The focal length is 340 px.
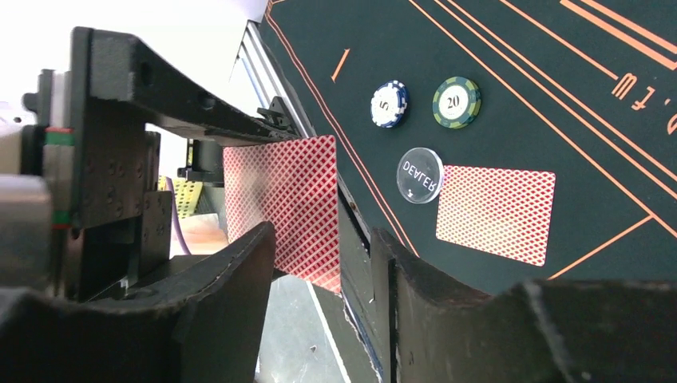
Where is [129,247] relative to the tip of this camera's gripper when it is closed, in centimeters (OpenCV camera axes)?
(-8.5, 0.8, 0.1)

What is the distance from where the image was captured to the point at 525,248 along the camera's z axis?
235 millimetres

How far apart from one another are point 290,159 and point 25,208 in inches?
4.02

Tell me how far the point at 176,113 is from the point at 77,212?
0.047 metres

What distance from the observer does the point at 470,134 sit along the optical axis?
26.9 cm

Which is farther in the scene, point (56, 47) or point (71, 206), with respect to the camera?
point (56, 47)

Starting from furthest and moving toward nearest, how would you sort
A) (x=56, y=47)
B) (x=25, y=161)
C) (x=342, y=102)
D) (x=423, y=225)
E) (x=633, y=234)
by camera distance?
(x=56, y=47)
(x=342, y=102)
(x=423, y=225)
(x=633, y=234)
(x=25, y=161)

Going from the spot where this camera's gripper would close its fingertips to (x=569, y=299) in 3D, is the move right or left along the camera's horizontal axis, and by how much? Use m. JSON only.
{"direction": "right", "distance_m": 0.029}

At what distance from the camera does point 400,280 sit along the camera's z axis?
0.084 m

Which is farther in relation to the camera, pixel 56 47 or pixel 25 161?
pixel 56 47

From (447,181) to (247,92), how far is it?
0.469 m

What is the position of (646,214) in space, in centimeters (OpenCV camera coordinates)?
(16.8, 1.3, 18.3)

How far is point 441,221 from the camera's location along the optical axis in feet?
0.953

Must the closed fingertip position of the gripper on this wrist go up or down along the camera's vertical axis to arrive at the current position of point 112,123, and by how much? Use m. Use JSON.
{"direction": "up", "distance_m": 0.041}

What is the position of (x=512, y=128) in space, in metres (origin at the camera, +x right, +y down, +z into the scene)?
(0.126, -0.043, 0.242)

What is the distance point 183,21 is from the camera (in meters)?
0.595

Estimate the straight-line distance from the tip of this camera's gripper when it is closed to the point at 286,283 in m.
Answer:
0.391

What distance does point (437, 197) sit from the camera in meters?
0.295

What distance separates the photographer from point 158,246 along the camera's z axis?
0.169 m

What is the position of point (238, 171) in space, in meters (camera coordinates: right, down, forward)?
(-0.054, -0.010, 0.193)

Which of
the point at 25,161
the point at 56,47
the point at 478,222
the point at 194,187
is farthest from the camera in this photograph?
the point at 194,187

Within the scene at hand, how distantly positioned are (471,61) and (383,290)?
0.781ft

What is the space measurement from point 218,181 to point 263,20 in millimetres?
330

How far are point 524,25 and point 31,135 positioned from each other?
27.6cm

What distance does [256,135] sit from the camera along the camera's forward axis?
0.165m

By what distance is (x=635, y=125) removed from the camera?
187mm

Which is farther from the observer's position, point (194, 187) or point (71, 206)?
point (194, 187)
